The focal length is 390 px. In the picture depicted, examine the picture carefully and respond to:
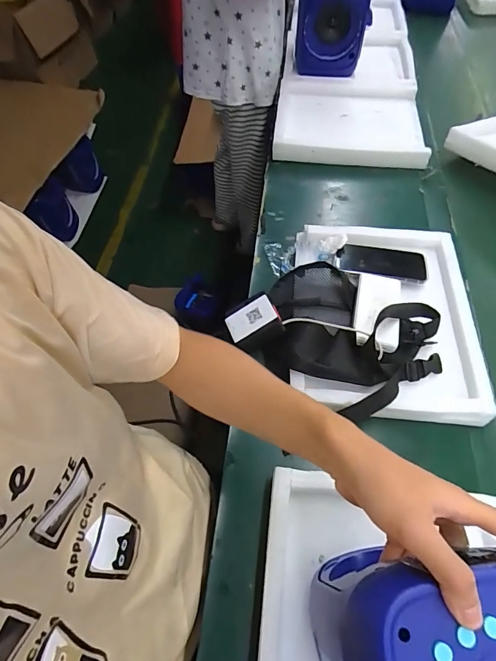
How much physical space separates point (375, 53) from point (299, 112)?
1.245 ft

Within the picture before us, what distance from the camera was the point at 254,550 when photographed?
49.5 cm

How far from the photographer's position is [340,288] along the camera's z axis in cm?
68.0

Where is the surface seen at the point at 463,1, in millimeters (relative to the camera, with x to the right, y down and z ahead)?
(809, -1236, 1411)

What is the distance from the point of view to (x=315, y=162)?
89.0 cm

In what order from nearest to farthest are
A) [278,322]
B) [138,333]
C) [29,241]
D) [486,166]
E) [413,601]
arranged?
1. [413,601]
2. [29,241]
3. [138,333]
4. [278,322]
5. [486,166]

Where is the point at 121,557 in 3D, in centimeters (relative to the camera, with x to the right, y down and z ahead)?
(-13.1, 23.6, 41.1)

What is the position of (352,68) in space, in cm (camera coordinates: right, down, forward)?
(28.9, -72.9, 105.0)

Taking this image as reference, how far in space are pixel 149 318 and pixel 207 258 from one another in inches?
57.43

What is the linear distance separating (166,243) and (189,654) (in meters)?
1.739

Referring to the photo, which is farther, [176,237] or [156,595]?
[176,237]

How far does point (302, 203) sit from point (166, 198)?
4.234 ft

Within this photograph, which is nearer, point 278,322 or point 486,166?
point 278,322

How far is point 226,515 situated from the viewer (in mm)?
524

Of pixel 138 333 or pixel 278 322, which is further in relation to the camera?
pixel 278 322

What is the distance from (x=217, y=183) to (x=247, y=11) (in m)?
0.747

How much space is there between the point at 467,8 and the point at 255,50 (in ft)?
3.454

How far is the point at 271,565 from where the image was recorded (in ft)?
1.559

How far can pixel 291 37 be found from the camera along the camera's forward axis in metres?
1.154

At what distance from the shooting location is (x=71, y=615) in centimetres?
34.6

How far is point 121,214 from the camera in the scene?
2037mm

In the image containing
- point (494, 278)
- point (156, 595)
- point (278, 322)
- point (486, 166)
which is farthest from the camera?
point (486, 166)

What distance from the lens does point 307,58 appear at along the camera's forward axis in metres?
1.022
